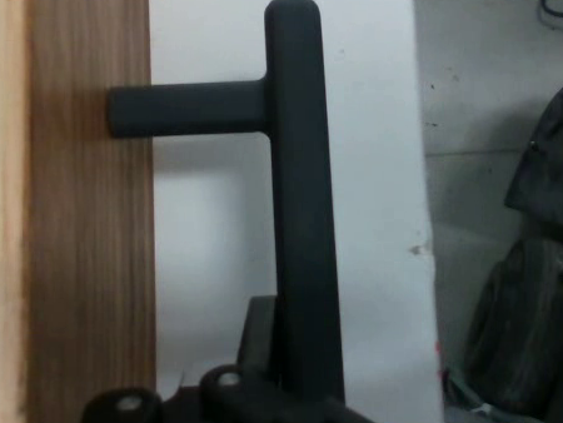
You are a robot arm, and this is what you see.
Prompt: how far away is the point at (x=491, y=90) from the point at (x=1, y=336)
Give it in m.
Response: 0.767 metres

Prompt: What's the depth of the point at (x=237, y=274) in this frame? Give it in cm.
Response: 25.0 centimetres

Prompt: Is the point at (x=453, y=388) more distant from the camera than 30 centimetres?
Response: yes

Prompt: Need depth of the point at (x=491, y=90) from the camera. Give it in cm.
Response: 81.7 centimetres

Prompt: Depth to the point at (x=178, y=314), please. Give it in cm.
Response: 24.9 centimetres

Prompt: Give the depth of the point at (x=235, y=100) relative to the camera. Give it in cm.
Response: 18.8 centimetres

